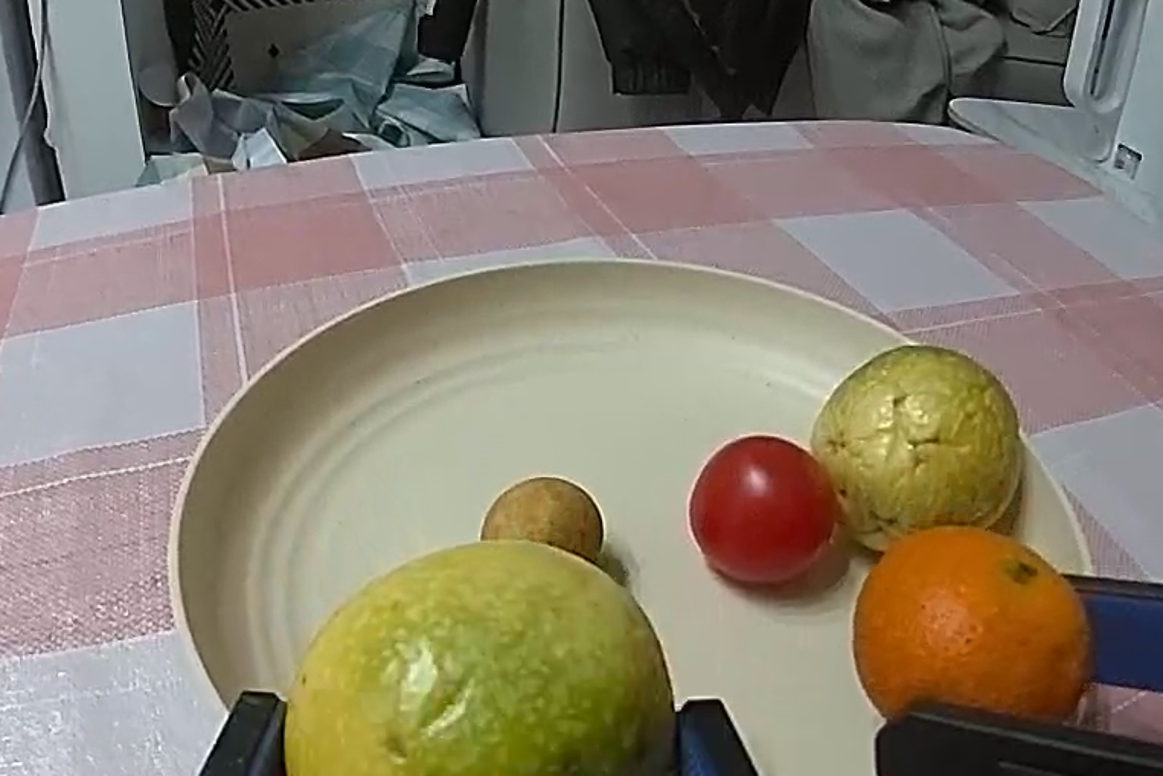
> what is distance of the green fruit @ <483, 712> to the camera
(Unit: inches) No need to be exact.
4 in from the camera.
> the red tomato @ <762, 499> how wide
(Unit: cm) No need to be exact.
The red tomato @ <762, 499>: about 3 cm.
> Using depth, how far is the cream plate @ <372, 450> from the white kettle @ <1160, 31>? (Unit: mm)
Around 876 mm.
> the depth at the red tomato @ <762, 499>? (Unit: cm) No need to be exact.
18 cm or so.
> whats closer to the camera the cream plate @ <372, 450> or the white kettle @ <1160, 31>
Going with the cream plate.
